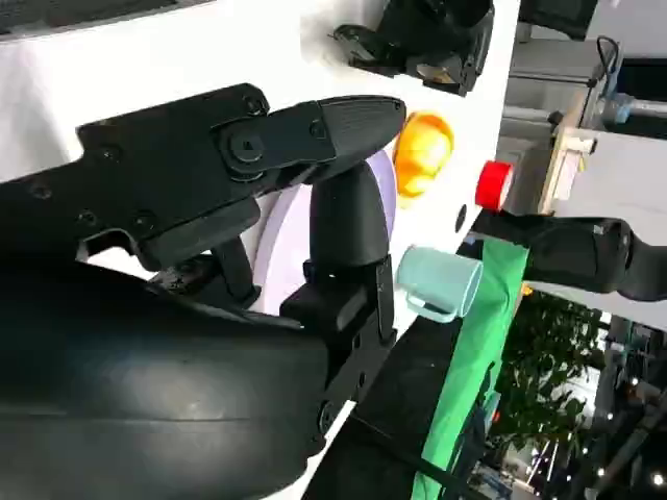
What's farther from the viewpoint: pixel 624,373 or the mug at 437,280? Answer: Pixel 624,373
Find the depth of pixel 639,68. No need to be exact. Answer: 6 ft
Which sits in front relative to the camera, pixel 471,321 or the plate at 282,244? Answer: The plate at 282,244
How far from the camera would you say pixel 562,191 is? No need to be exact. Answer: 6 ft
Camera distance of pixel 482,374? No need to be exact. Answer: 3 ft
